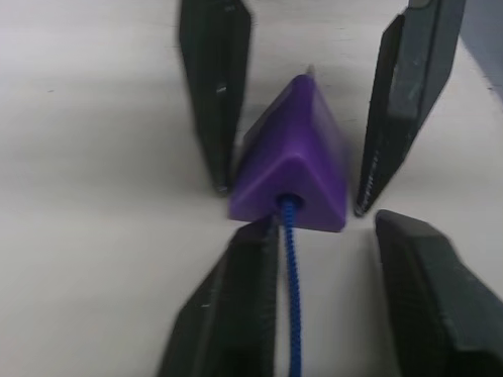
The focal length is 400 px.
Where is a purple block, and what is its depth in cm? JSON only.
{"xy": [295, 147], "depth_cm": 9.3}
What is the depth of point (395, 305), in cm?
7.8
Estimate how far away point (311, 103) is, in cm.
10.7
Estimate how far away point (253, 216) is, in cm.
10.4
